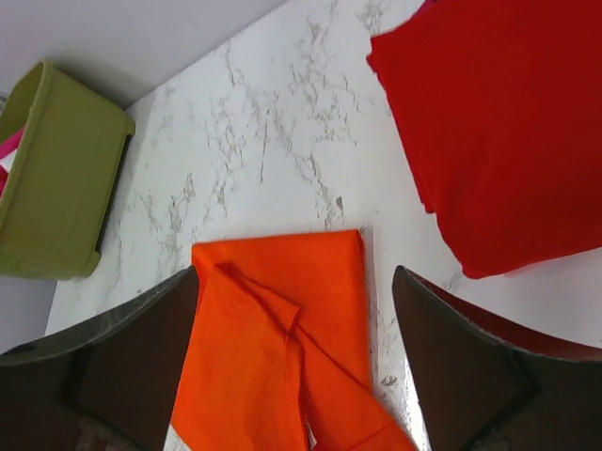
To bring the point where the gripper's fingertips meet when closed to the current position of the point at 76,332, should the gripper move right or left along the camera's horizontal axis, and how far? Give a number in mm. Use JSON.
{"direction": "left", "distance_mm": 51}

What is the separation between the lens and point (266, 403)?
0.301 m

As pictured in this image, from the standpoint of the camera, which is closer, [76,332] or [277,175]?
[76,332]

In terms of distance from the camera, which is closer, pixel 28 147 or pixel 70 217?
pixel 28 147

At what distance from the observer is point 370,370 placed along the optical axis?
28.6cm

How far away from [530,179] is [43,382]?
0.695 ft

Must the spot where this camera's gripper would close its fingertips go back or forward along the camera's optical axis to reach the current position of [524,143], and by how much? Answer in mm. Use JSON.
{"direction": "forward", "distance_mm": 44}

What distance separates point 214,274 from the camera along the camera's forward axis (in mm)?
387

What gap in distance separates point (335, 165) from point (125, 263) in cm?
40.6

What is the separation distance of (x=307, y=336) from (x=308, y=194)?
0.480 ft

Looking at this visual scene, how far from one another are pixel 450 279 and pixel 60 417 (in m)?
0.257

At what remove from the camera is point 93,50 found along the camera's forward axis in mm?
624

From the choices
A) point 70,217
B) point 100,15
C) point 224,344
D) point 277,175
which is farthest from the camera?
point 70,217

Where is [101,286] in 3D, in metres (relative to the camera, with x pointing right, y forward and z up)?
(-0.341, 0.628, -0.103)

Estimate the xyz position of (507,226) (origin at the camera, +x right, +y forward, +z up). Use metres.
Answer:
(0.112, 0.196, 0.000)

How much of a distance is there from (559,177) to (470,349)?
0.142 meters

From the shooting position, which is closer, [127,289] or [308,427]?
[308,427]

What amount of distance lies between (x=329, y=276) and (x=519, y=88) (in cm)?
19.4

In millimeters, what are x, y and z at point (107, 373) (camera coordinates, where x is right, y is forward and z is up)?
(-42, 80, -32)

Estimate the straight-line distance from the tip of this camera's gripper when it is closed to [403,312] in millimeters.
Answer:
44

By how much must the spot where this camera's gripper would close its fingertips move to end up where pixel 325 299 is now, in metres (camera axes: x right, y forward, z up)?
(0.025, 0.167, -0.042)

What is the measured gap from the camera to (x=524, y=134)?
7.66 inches

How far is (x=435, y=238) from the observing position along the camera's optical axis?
0.287 m

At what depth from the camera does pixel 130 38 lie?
0.593 m

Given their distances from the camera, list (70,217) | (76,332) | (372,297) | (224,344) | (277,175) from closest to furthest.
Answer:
(76,332), (372,297), (224,344), (277,175), (70,217)

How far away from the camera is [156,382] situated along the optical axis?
107 mm

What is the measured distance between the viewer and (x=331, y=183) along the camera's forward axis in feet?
1.205
